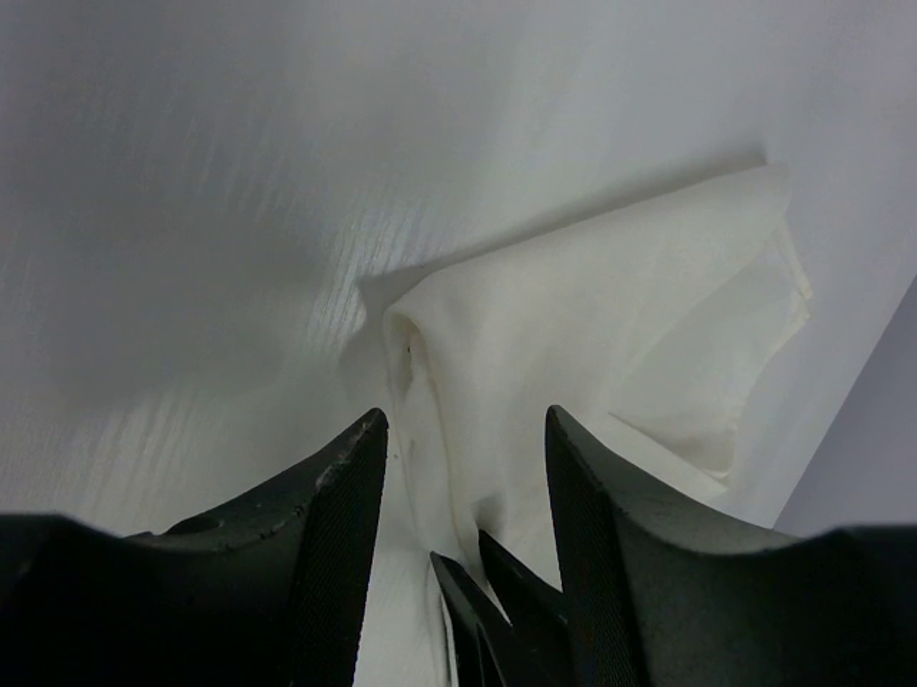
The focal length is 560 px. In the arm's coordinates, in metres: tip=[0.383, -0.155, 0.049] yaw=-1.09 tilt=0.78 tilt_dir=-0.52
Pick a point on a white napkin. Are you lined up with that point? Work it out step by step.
White napkin: pixel (641, 315)
Where the gripper would land if lowered straight down: (373, 354)
Offset right in the image ≈ 0.139 m
Offset up in the image ≈ -0.026 m (measured parallel to the ground, though from here the point appears above the landing spot)
Image right, in the arm's axes = (cos(yaw), sin(yaw)) = (cos(-1.09), sin(-1.09)) = (0.462, -0.887)
Image up, in the arm's axes = (-sin(yaw), cos(yaw)) = (0.887, 0.462)
Move = offset right × image right + offset up × image up = 0.139 × (0.462, -0.887) + (-0.026) × (0.887, 0.462) = (0.041, -0.135) m
Goal = tip + move = (0.383, -0.155) + (0.041, -0.135) = (0.424, -0.290) m
Length of the move = √(0.041² + (-0.135)²) = 0.141 m
Lined up (within 0.02 m)? 0.141 ≥ 0.02, so no
